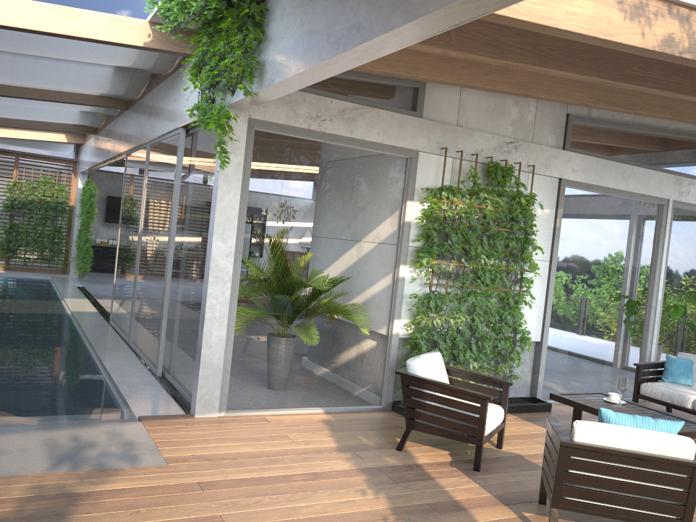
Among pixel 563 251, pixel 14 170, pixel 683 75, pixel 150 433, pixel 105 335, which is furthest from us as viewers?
pixel 14 170

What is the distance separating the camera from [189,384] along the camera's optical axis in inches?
242

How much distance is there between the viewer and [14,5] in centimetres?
582

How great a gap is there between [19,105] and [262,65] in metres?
8.01

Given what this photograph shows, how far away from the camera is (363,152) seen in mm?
6221

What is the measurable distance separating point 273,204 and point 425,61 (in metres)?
1.90

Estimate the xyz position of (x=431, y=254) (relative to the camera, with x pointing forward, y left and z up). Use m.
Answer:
(6.46, -0.84, 0.06)

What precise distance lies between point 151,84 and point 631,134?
630cm

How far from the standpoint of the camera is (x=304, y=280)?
19.8 ft

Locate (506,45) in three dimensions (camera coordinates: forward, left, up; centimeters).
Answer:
(514, -127, 173)

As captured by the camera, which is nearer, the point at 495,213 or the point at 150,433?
the point at 150,433

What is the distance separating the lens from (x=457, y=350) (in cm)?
676

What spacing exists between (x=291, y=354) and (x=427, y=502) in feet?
7.15

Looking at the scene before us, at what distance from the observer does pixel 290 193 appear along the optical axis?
5.90 meters

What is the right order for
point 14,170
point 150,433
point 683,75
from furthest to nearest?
point 14,170, point 683,75, point 150,433

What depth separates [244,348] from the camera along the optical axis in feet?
19.1

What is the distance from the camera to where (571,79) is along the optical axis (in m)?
6.68

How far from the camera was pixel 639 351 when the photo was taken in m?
8.35

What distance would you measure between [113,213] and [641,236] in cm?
1543

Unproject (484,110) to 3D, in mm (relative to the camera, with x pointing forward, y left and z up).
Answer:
(6844, -1455, 1610)

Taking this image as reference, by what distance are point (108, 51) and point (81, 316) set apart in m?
5.09

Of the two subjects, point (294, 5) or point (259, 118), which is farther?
point (259, 118)

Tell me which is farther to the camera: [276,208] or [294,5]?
[276,208]
